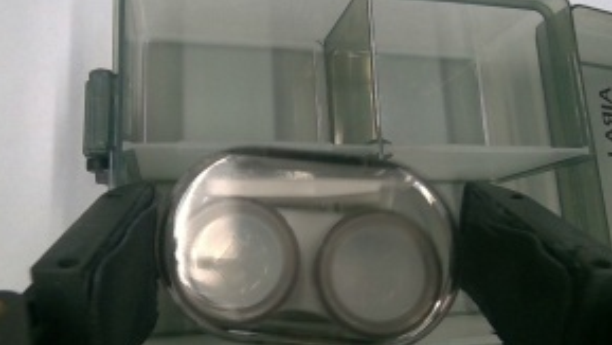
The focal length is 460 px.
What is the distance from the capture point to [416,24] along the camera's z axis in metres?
0.15

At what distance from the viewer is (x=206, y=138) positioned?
0.485 feet

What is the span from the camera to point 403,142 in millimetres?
168

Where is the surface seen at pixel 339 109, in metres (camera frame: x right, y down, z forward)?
(0.011, -0.021, 0.155)

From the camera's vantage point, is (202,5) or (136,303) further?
(202,5)

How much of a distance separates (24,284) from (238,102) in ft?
0.28

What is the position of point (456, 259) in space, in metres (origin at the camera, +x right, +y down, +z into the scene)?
(0.029, 0.017, 0.091)

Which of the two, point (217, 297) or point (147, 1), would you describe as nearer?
point (217, 297)

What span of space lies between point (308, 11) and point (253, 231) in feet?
0.26

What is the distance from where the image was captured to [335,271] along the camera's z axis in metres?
0.09

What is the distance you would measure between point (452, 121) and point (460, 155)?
4.6 centimetres

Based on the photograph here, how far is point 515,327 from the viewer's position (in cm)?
8.2

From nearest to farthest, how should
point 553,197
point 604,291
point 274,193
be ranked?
1. point 604,291
2. point 274,193
3. point 553,197

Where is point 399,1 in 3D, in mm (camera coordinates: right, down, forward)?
(26, -48, 132)

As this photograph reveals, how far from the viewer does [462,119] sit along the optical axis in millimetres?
175

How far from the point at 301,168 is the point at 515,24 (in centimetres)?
10.1

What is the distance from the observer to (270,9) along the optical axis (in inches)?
5.31

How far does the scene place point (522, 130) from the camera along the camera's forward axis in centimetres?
17.7

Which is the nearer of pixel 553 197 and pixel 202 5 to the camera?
pixel 202 5

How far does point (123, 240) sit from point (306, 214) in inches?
1.32

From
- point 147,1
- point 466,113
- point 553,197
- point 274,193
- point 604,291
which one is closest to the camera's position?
point 604,291

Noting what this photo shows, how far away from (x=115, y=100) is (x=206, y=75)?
50 mm

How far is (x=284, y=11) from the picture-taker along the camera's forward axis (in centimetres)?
13.6
